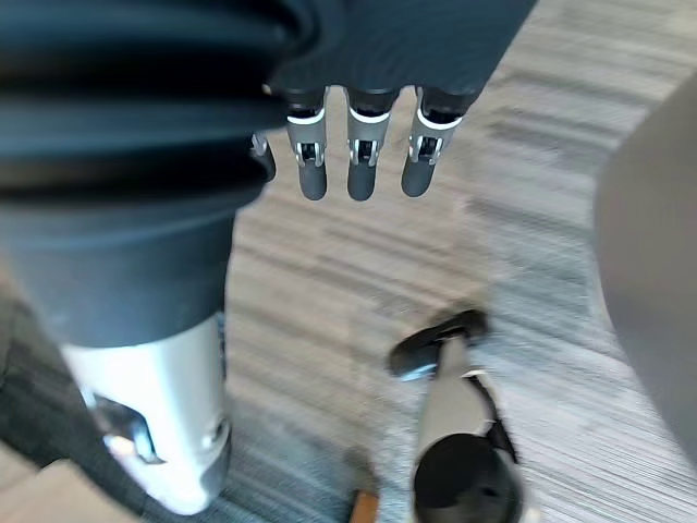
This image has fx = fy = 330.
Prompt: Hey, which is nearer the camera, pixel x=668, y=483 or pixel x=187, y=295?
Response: It looks like pixel x=187, y=295 is nearer.

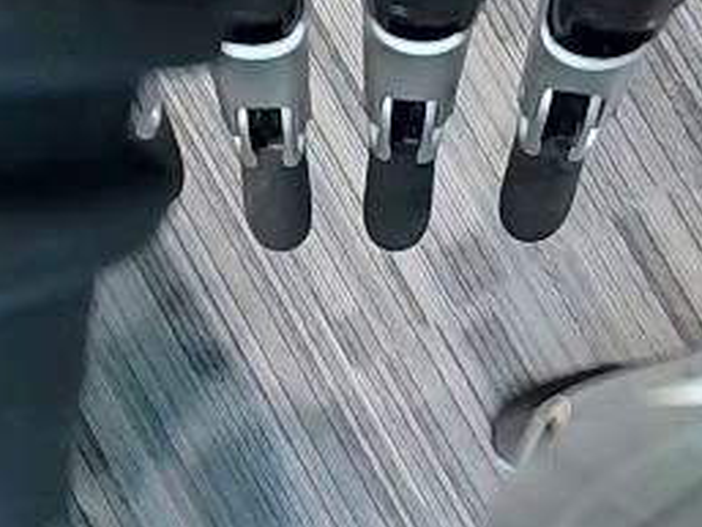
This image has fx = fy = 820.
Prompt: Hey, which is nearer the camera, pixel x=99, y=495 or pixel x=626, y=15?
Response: It looks like pixel x=626, y=15 is nearer.

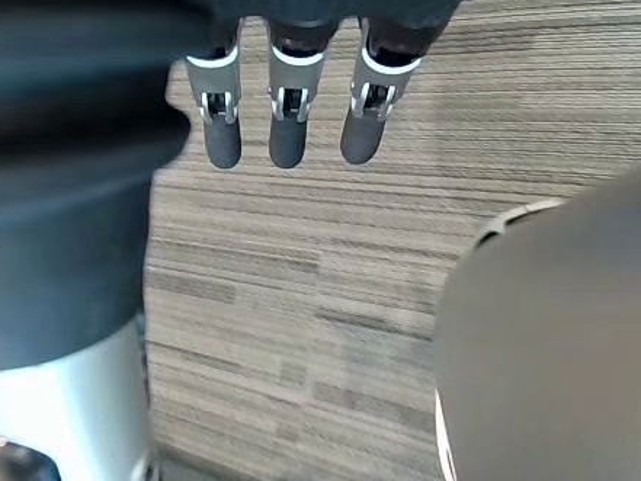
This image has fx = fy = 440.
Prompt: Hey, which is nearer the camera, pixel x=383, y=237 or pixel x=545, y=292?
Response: It looks like pixel x=545, y=292 is nearer.

